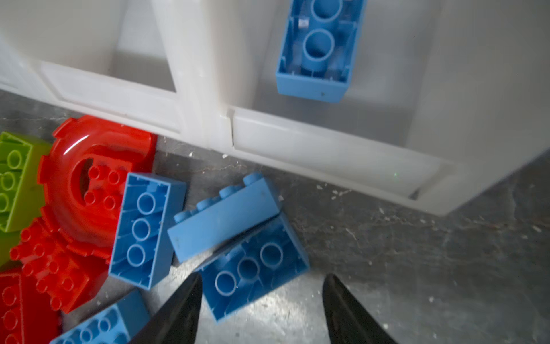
Judged from the camera's view, is the sentence 'the blue lego at (119,321) is not on the gripper's left' true or false?
False.
If x were measured rightward from the left edge, which of the blue plastic studded brick at (153,199) and the image centre would have the higher x, the centre or the object?
The centre.
If the camera pans left, does the blue lego at (119,321) leave the frame earlier or later than whatever is at the centre right now?
Later.
Using the usual image convention with the origin at the top-left corner, which has a smaller row index: the blue plastic studded brick at (153,199) or the blue lego at (119,321)?
The blue plastic studded brick.
